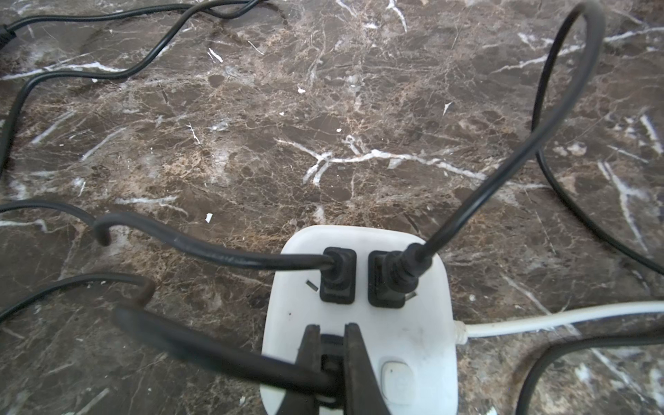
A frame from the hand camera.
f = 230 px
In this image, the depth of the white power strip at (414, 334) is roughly 120 mm.
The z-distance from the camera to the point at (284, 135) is 203 mm.
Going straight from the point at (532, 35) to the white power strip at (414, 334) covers 321 mm.
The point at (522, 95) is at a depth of 218 mm.
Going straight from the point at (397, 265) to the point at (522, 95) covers 226 mm.
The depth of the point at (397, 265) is 103 mm.
